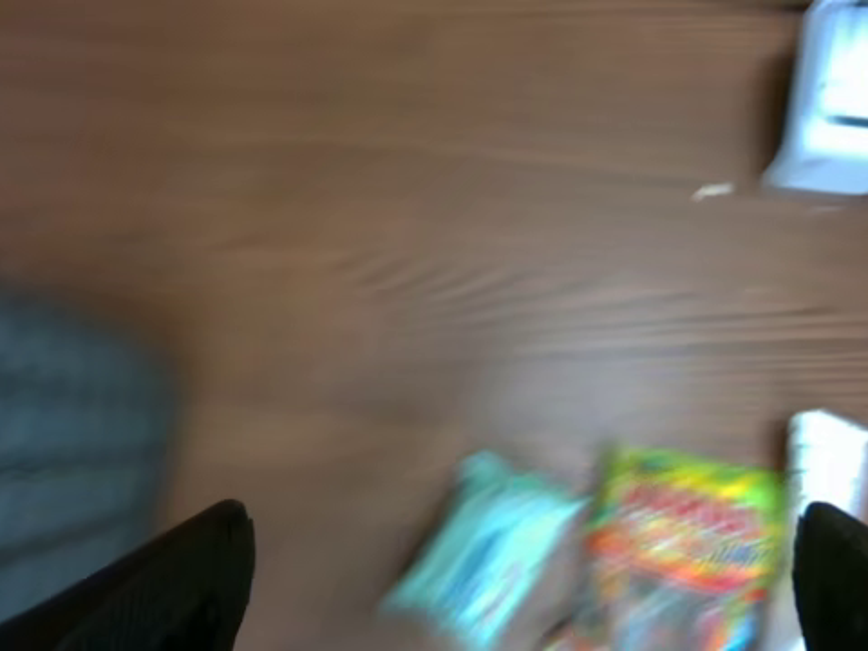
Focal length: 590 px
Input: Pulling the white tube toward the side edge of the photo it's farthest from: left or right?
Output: left
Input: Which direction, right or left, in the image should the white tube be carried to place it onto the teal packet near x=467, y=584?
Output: left
